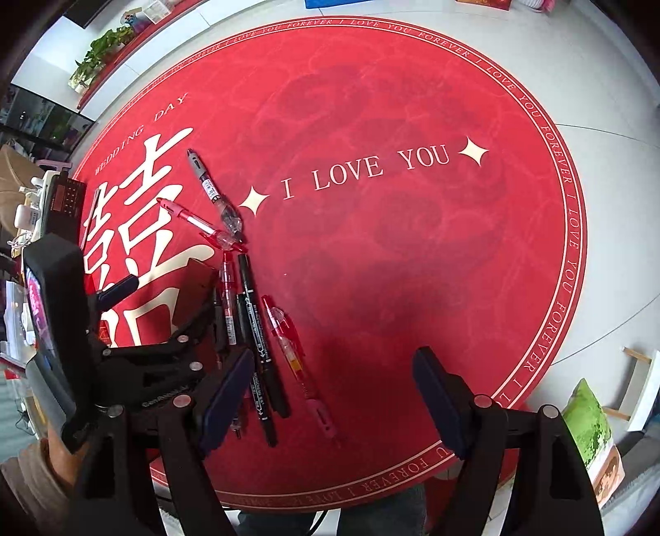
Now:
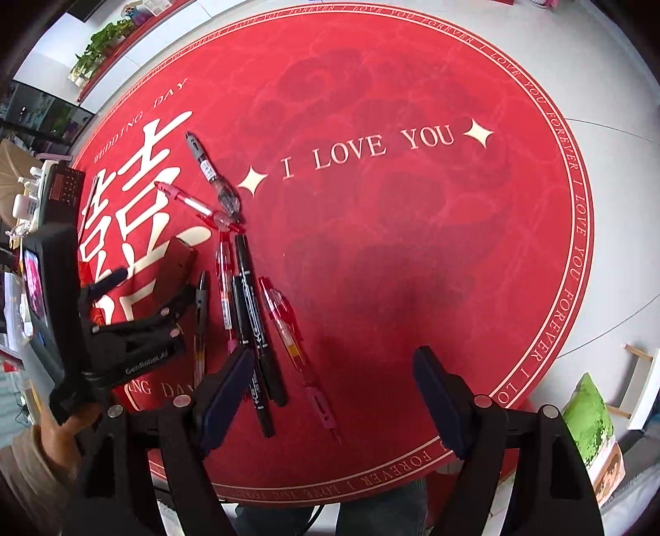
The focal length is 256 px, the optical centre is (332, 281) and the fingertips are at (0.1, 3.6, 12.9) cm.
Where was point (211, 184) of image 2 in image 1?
[213, 203]
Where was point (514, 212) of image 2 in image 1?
[510, 225]
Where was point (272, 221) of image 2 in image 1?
[273, 241]
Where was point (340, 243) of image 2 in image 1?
[340, 262]
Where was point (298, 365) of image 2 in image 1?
[300, 379]
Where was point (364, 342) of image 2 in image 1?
[364, 355]
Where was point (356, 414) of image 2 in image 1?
[356, 423]
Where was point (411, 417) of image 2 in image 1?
[409, 422]
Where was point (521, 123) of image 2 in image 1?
[516, 138]
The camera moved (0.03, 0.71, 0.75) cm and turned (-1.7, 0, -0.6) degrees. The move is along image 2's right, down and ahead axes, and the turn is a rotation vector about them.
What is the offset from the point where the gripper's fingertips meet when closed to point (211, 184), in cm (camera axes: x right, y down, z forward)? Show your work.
Same point in image 1: (213, 203)
Lens distortion: too large to triangulate
Depth by eye: about 19.3 cm
Right of the camera: about -10.6 cm
Down from the camera: about -8.5 cm
From the fingertips = (right, down, depth) - fingertips = (-10.6, -8.5, 19.3) - (0.1, 3.6, 12.9) = (-10.7, -12.1, 6.4) cm
Between the fingers? no
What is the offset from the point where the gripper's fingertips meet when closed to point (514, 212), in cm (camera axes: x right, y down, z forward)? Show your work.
Same point in image 1: (510, 225)
Lens distortion: too large to triangulate
Depth by eye: about 15.2 cm
Right of the camera: about 13.7 cm
Down from the camera: about -5.2 cm
From the fingertips = (right, down, depth) - fingertips = (13.7, -5.2, 15.2) - (0.1, 3.6, 12.9) = (13.6, -8.8, 2.3) cm
Between the fingers? no
